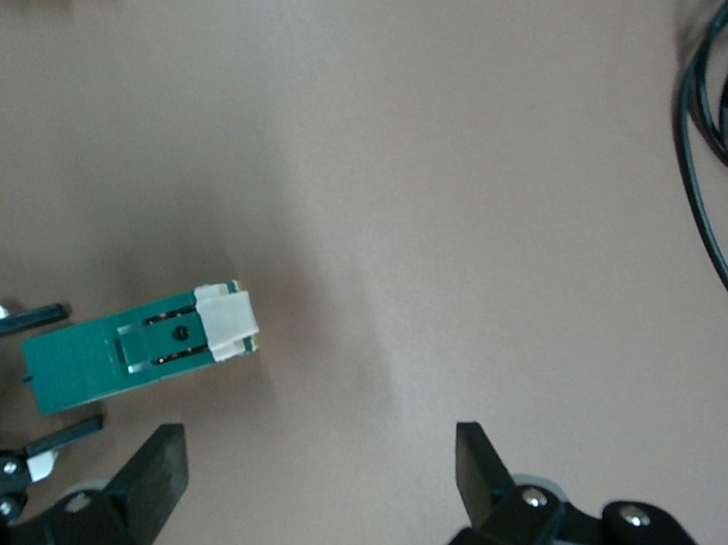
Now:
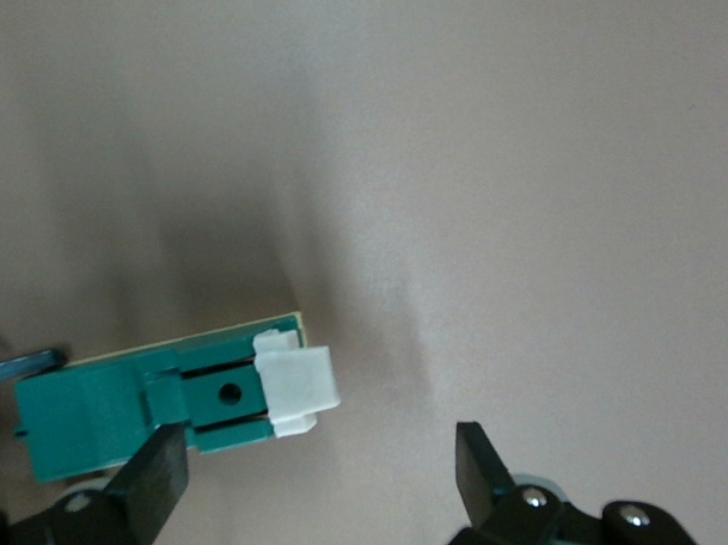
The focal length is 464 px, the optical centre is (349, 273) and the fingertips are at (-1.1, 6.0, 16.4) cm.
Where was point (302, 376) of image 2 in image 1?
[230, 313]
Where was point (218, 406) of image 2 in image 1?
[172, 344]
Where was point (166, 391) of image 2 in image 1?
[135, 336]
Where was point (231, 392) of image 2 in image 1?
[180, 332]
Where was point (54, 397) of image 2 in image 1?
[53, 348]
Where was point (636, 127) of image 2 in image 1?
[493, 125]
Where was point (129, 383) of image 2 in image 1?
[108, 334]
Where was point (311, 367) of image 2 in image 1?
[236, 306]
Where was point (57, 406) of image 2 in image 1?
[55, 355]
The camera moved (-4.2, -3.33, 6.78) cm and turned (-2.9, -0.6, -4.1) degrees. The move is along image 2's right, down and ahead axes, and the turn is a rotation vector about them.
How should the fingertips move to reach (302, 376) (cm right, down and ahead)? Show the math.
Same point in image 1: (230, 313)
Lens distortion: small
Corrected for the turn = (230, 313) rotated by (2.9, 0.6, 4.1) degrees = (234, 281)
Parallax in y = 281 - 376 = -95 px
Pixels from centre = 281 - 273 = 8 px
Depth = (focal length * move down - pixels from centre * move ahead) / parallax = (464 * (-3.33) - 8 * 6.78) / (-95) = (-1545.12 - 54.24) / (-95) = -1599.36 / (-95) = 16.8 cm
Right of the camera = (x - centre x) * depth / focal length = (302 - 349) * 16.8 / 464 = -1.7 cm
Down from the camera = (y - centre y) * depth / focal length = (376 - 273) * 16.8 / 464 = 3.7 cm
Offset = (right, down, depth) - fingertips = (-1.7, 3.7, 16.8) - (-1.1, 6.0, 16.4) = (-0.6, -2.3, 0.4) cm
Would the fingertips close on that exact spot? no
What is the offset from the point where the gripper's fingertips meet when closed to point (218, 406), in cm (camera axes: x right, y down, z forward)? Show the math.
Same point in image 1: (172, 344)
Lens distortion: small
Corrected for the turn = (172, 344) rotated by (2.9, 0.6, 4.1) degrees = (175, 307)
Parallax in y = 307 - 406 = -99 px
Pixels from centre = 307 - 273 = 34 px
Depth = (focal length * move down - pixels from centre * move ahead) / parallax = (464 * (-3.33) - 34 * 6.78) / (-99) = (-1545.12 - 230.52) / (-99) = -1775.64 / (-99) = 17.9 cm
Right of the camera = (x - centre x) * depth / focal length = (218 - 349) * 17.9 / 464 = -5.1 cm
Down from the camera = (y - centre y) * depth / focal length = (406 - 273) * 17.9 / 464 = 5.1 cm
Offset = (right, down, depth) - fingertips = (-5.1, 5.1, 17.9) - (-1.1, 6.0, 16.4) = (-4.0, -0.9, 1.5) cm
Would the fingertips close on that exact spot? no
